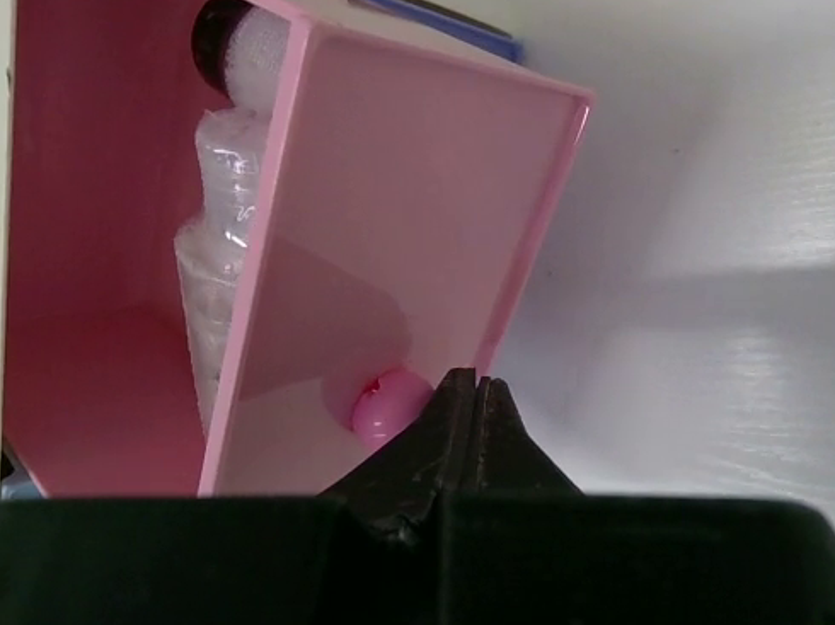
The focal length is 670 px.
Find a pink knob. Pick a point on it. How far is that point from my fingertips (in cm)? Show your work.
Where the fingertips would meet: pixel (477, 389), depth ≈ 14.9 cm
Pink knob: pixel (382, 406), depth ≈ 13.6 cm
Forward = object depth - fingertip depth = 13.6 - 14.9 = -1.3 cm
Right of the fingertips ≈ -1.9 cm
Down from the fingertips ≈ 0.2 cm
Distance = √(forward² + right² + down²) = √((-1.3)² + (-1.9)² + 0.2²) = 2.3 cm
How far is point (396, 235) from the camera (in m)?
0.12
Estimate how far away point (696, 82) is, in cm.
21.1
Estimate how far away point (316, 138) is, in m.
0.10
